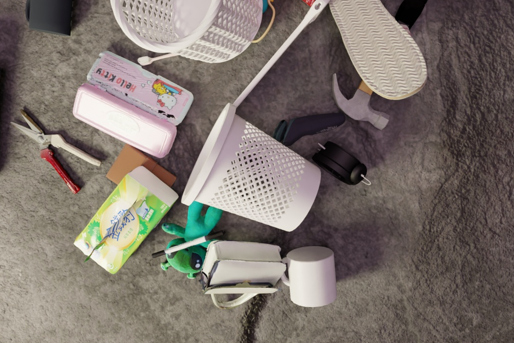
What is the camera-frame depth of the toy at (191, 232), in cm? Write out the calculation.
Edges: (198, 202), (173, 268)
Actual size parallel to the image plane ≈ 14.1 cm
Apparent size = √((198 − 173)² + (268 − 202)²) = 71 px
Focal length ≈ 460 px
Depth = focal length × actual size ÷ apparent size = 460 × 14.1 ÷ 71 = 91.4 cm
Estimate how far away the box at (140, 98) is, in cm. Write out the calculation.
Edges: (80, 86), (176, 134)
Actual size parallel to the image plane ≈ 20.6 cm
Apparent size = √((176 − 80)² + (134 − 86)²) = 107 px
Depth = focal length × actual size ÷ apparent size = 460 × 20.6 ÷ 107 = 88.6 cm
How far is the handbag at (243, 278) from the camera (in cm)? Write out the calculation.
Edges: (200, 271), (285, 271)
Actual size parallel to the image plane ≈ 16.5 cm
Apparent size = 285 − 200 = 85 px
Depth = focal length × actual size ÷ apparent size = 460 × 16.5 ÷ 85 = 89.3 cm
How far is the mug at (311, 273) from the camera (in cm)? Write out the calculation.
Edges: (308, 246), (308, 307)
Actual size parallel to the image plane ≈ 12.1 cm
Apparent size = 307 − 246 = 61 px
Depth = focal length × actual size ÷ apparent size = 460 × 12.1 ÷ 61 = 91.2 cm
